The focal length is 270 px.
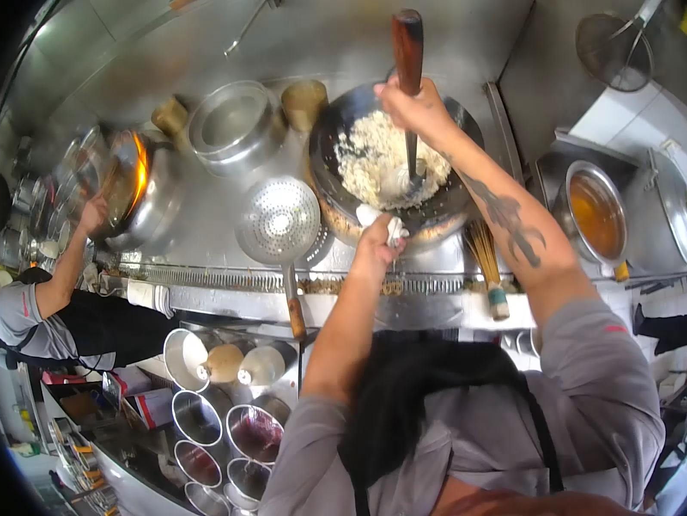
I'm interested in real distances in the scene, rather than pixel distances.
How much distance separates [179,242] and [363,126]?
0.756m

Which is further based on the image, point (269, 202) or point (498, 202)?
point (269, 202)

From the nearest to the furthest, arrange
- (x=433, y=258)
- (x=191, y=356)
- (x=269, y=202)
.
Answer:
(x=191, y=356) < (x=269, y=202) < (x=433, y=258)

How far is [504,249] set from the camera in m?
0.310

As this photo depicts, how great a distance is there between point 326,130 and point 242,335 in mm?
617

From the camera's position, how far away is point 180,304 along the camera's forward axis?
73.1cm

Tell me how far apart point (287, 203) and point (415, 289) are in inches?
17.68

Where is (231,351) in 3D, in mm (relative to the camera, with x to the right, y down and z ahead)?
(-272, 225, 575)

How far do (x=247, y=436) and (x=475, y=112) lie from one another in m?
1.348

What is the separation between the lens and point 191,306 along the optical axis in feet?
2.391

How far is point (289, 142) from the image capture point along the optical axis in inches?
35.01

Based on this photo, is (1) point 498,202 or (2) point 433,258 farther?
(2) point 433,258

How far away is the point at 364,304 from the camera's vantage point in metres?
0.435

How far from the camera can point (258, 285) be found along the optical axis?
0.797 m

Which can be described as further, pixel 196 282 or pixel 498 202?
pixel 196 282

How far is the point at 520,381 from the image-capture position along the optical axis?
0.238m

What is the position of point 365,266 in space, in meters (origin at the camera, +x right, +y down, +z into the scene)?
(0.038, 0.014, 0.461)

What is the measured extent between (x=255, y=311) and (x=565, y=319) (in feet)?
2.351

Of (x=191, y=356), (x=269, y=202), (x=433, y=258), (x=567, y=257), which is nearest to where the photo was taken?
(x=567, y=257)

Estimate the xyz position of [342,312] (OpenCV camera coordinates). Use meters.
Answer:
(-0.002, 0.087, 0.424)

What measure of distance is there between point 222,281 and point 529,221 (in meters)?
0.832

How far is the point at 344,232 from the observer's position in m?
0.718

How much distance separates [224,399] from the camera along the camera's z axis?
66.9 centimetres
